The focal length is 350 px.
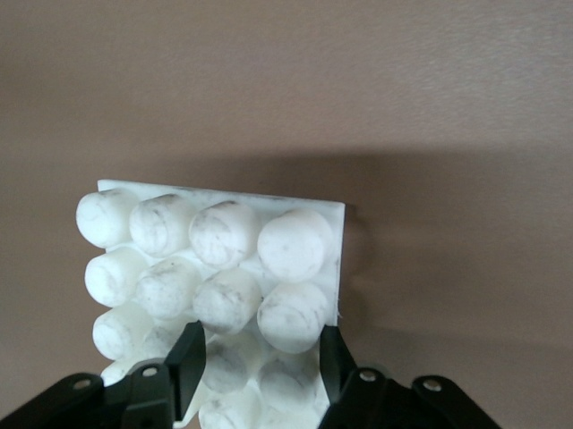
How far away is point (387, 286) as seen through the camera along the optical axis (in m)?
0.151

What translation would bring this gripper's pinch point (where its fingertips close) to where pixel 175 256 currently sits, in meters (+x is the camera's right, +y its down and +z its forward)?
(-0.044, -0.040, 0.002)

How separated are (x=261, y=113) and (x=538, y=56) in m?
0.102

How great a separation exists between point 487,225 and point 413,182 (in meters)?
0.032

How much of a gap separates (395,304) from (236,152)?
98mm

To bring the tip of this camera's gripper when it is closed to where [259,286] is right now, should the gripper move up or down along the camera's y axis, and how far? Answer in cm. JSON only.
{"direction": "up", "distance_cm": 2.8}

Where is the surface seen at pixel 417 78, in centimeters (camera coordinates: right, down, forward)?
(4.8, -5.1, 12.8)

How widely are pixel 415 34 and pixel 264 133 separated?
7.0cm

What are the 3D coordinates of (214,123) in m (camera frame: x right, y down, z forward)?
(-0.034, -0.042, 0.159)

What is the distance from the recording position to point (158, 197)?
0.525ft

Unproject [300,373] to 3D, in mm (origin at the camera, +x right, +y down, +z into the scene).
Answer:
(5, 67, 148)

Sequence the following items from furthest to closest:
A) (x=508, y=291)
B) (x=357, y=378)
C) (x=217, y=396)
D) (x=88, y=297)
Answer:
(x=88, y=297) → (x=217, y=396) → (x=508, y=291) → (x=357, y=378)

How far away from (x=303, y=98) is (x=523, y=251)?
103mm

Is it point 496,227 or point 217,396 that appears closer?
point 496,227

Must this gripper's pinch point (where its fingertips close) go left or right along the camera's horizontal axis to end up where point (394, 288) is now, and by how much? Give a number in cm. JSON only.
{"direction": "right", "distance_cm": 5.7}

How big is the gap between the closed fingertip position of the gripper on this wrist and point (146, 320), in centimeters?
5.9

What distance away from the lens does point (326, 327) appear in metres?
0.150

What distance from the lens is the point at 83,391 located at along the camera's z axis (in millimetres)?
103

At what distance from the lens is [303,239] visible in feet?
0.432

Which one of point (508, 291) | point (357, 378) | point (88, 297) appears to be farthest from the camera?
point (88, 297)

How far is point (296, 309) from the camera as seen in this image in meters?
0.137

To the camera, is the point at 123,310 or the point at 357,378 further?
the point at 123,310

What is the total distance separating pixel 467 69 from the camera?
123 mm

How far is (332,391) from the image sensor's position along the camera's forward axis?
11.8cm

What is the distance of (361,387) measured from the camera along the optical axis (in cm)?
10.7

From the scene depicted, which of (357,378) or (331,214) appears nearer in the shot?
(357,378)
